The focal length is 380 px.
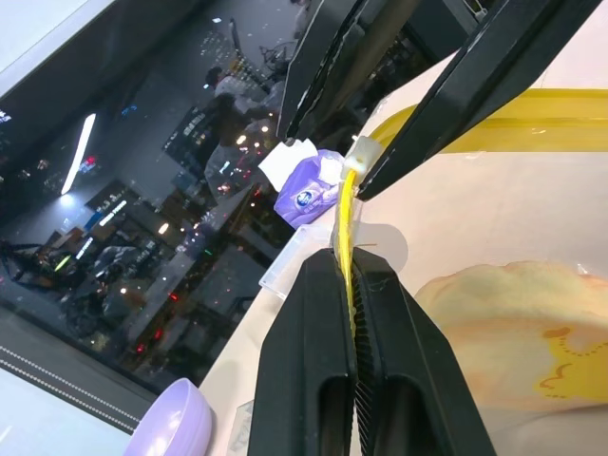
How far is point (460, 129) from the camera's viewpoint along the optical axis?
76 millimetres

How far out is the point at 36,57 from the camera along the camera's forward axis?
80.6 cm

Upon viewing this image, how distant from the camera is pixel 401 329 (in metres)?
0.07

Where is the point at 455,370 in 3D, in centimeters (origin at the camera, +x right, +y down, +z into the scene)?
(2.6, 2.4, 6.3)

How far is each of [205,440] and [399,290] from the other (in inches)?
15.94

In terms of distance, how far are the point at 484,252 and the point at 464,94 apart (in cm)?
22.6

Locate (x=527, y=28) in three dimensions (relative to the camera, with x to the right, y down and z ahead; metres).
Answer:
(0.040, -0.036, 0.066)

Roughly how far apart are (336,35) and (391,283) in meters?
0.06

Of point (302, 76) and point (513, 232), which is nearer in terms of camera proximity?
point (302, 76)

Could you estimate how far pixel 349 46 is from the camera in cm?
9.0

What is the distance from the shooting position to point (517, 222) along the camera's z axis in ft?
0.87

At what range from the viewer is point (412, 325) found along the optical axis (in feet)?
0.22

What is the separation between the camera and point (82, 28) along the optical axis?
84.7 cm

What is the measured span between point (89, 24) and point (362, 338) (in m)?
1.08

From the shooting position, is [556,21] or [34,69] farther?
[34,69]

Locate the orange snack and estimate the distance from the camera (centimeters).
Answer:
(518,327), 14.4 centimeters

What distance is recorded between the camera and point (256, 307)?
1.877 feet
